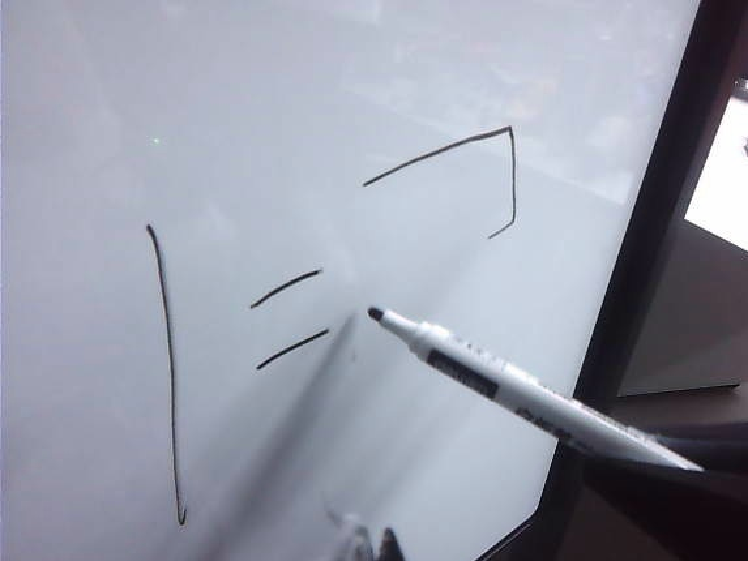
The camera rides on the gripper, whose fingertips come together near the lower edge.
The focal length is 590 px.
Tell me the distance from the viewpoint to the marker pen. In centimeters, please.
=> 20.9 cm
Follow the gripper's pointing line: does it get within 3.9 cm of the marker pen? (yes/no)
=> no
